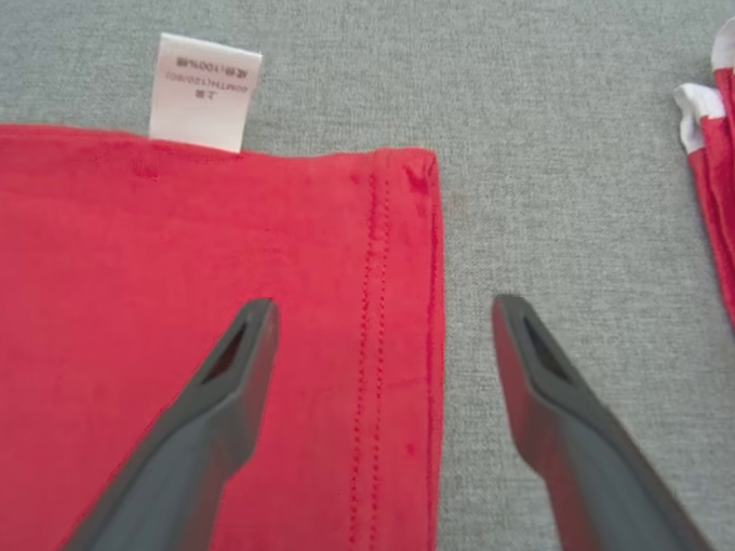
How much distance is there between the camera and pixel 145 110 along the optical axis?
0.171m

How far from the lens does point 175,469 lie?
7.0cm

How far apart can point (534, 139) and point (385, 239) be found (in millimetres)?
64

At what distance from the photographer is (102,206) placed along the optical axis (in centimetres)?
15.4

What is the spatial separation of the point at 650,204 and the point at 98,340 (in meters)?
0.166

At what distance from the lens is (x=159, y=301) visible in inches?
5.68

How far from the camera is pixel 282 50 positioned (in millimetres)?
186

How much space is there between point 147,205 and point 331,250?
0.056 metres

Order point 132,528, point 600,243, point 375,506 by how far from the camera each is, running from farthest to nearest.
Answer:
point 600,243, point 375,506, point 132,528

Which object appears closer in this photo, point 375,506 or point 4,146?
point 375,506

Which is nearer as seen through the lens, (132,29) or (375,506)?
(375,506)

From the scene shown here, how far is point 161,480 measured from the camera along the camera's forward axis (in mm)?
68

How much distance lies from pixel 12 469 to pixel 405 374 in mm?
99

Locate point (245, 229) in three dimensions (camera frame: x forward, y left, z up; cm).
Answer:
(15.4, 3.5, 1.3)

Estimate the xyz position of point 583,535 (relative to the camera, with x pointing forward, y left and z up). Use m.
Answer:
(0.068, -0.027, -0.033)

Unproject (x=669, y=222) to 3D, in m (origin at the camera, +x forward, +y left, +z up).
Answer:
(0.164, -0.093, 0.017)

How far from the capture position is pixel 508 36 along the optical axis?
7.68 inches

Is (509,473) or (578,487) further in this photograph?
(509,473)

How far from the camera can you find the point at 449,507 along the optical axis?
5.11 inches

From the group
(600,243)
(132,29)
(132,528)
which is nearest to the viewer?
(132,528)

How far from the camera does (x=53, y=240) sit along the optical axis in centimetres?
15.0
